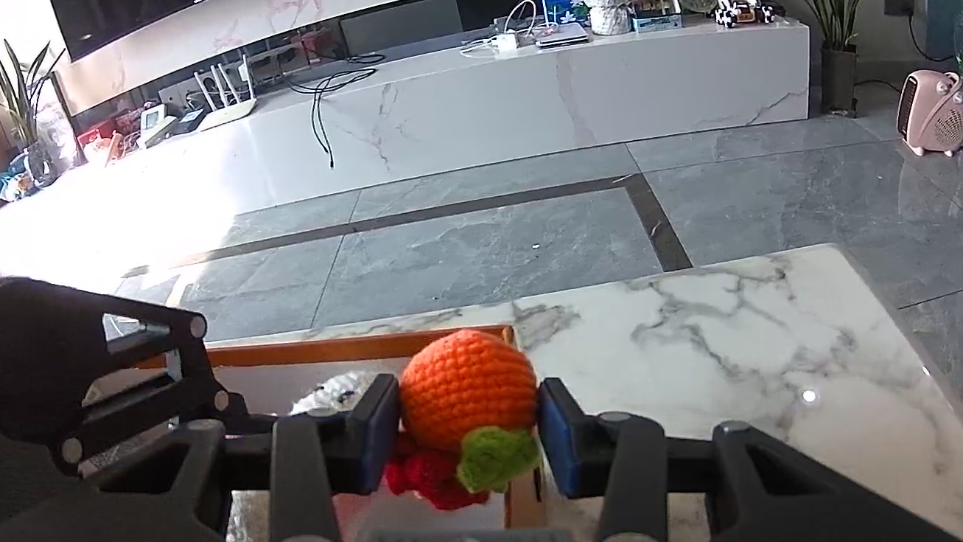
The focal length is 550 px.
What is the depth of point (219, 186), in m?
1.662
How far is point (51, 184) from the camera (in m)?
1.715
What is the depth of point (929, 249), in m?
0.907
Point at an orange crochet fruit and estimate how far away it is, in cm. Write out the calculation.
Pixel: (469, 379)
Opposite edges: (402, 408), (531, 367)
Span in the image = √((531 - 402)² + (408 - 367)²) = 135 px
Physical span ≈ 3.0 cm
Distance from the camera = focal length · physical span / span in the image = 550 · 3.0 / 135 = 12.2 cm
